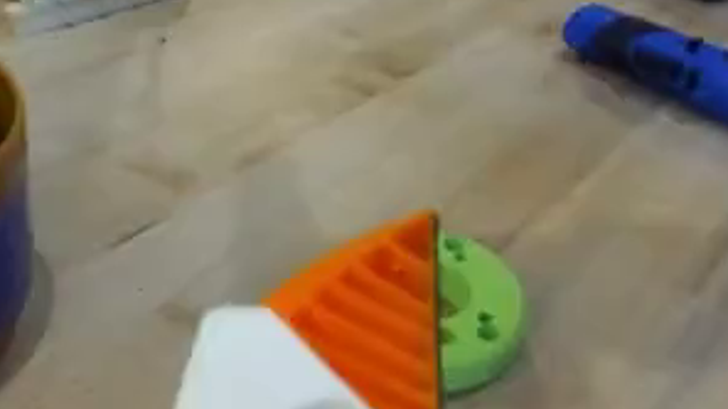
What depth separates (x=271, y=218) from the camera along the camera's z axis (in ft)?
1.48

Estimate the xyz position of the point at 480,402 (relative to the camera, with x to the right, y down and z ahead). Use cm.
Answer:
(4.9, 8.2, 36.8)

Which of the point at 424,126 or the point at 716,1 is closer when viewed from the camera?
the point at 424,126

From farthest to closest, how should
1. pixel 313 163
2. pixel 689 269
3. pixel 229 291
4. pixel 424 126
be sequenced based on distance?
pixel 424 126 > pixel 313 163 > pixel 689 269 > pixel 229 291

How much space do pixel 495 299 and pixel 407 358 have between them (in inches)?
9.77

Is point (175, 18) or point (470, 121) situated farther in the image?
point (175, 18)

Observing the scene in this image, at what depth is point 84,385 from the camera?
1.171 ft

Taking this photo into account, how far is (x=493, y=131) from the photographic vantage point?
0.54 metres

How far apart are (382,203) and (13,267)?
0.19 meters

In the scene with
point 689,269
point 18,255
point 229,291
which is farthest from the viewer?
point 689,269

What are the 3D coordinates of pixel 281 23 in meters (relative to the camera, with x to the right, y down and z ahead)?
(-0.055, -0.124, 0.621)

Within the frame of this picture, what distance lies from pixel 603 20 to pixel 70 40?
35.0cm

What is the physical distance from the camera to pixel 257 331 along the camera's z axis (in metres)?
0.15

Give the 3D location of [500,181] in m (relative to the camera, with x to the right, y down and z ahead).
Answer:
(0.077, -0.013, 0.499)

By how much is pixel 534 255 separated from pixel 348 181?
0.11 m

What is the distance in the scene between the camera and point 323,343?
0.491ft

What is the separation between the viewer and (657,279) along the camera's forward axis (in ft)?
1.45

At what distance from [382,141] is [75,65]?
0.19m

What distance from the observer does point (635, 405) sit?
0.38m

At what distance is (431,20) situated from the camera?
0.65 m

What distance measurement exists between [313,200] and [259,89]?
0.11 metres

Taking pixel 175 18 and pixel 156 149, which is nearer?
pixel 156 149

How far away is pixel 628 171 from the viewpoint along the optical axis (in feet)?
1.71
